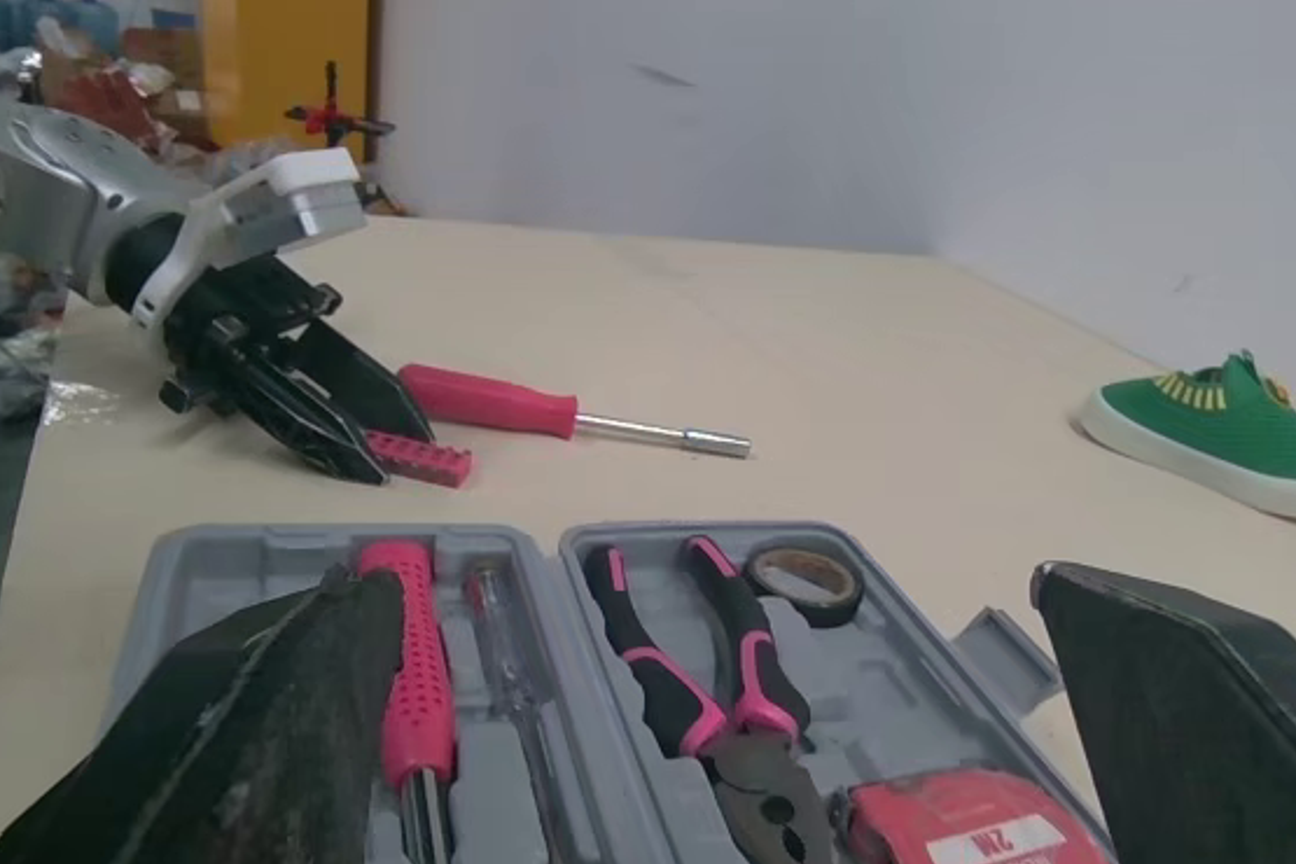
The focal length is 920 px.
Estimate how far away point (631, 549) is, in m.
0.333
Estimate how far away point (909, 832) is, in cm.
22.7
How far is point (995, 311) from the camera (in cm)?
79.7
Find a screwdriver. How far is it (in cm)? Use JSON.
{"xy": [461, 398], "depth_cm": 42.0}
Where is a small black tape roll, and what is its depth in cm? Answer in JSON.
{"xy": [818, 584], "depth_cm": 33.8}
